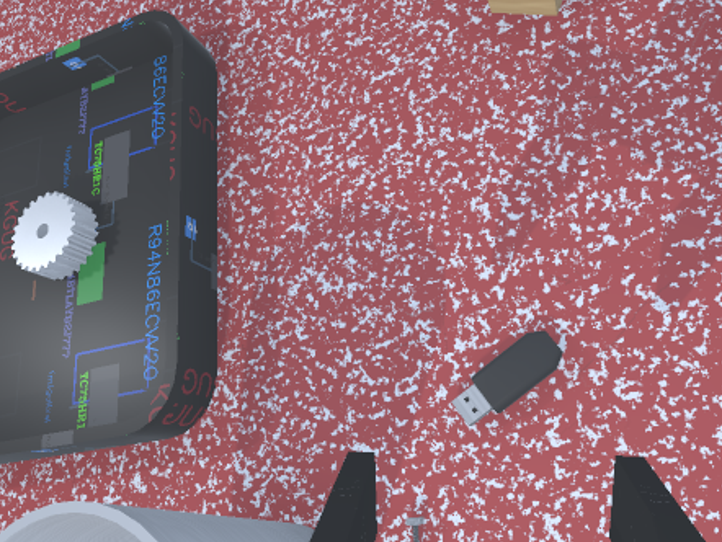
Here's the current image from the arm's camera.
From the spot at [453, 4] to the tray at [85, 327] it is 9.9 inches.
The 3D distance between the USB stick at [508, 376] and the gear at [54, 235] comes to 10.2 inches.
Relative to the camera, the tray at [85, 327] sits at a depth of 12.8 inches.
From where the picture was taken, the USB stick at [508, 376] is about 8.4 inches away.
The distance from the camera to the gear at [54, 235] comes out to 13.2 inches.
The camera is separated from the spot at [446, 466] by 8.7 inches.
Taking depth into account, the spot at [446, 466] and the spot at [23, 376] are 9.7 inches apart.
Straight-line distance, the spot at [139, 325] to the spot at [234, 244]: 2.6 inches.
